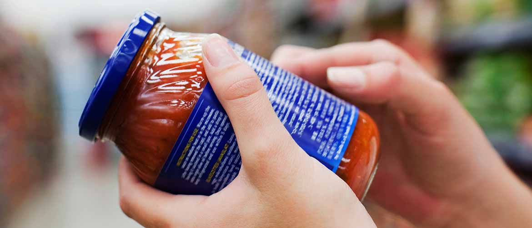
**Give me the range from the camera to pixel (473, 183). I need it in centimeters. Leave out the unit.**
38.7

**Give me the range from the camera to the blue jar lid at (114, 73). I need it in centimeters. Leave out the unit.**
27.2

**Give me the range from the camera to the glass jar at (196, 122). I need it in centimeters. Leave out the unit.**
26.5

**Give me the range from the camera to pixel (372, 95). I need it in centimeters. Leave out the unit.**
35.5

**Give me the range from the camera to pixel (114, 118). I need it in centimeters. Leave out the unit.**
28.4

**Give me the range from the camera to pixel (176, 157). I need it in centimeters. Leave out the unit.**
26.9

